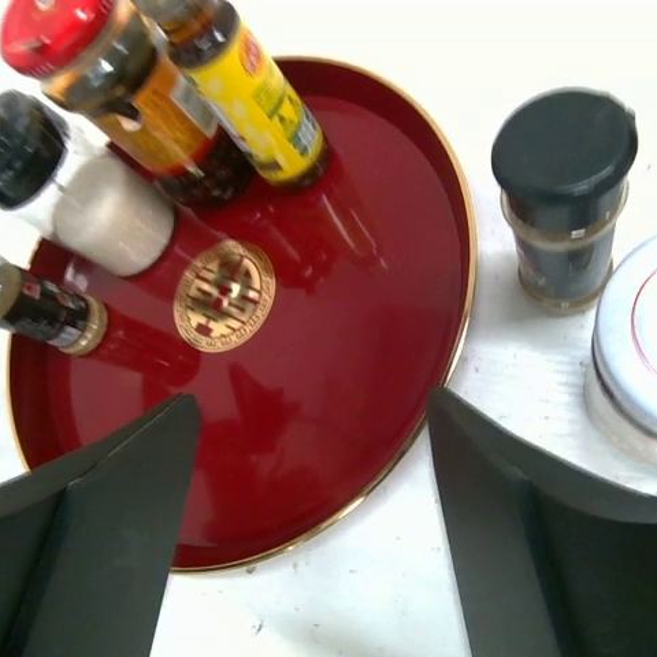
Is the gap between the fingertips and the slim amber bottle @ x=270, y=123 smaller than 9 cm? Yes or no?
No.

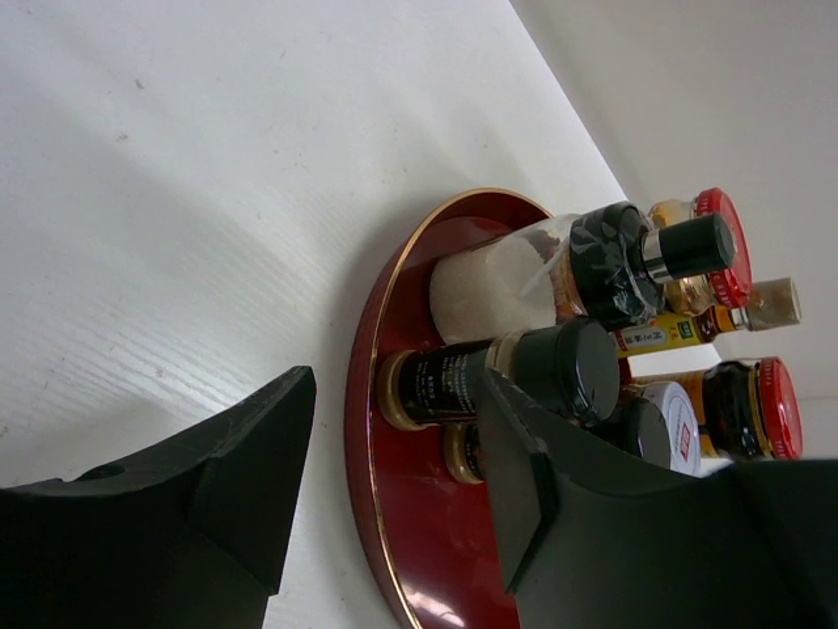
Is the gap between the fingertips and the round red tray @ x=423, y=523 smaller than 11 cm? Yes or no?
No.

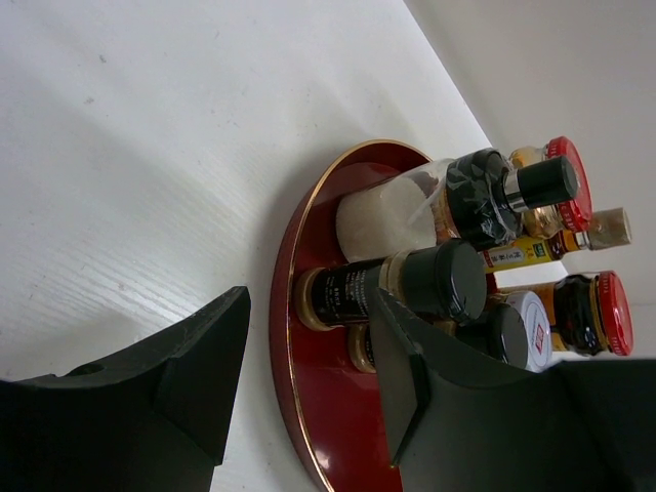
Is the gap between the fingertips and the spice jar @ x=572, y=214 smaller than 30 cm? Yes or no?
Yes.

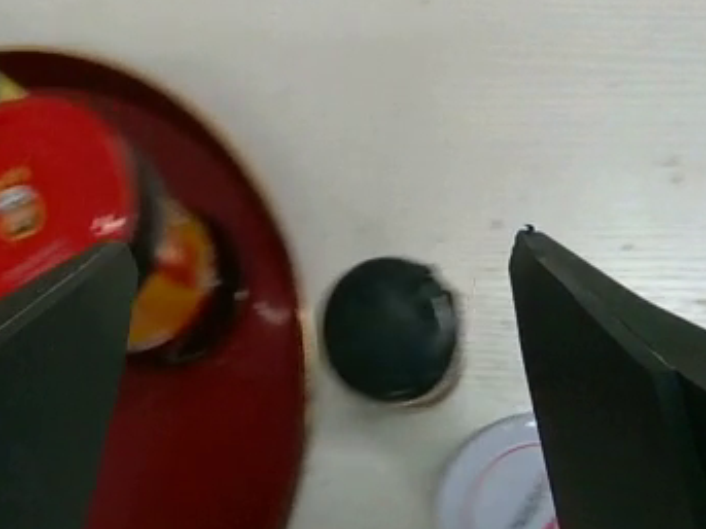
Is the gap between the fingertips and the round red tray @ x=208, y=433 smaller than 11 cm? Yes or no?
No.

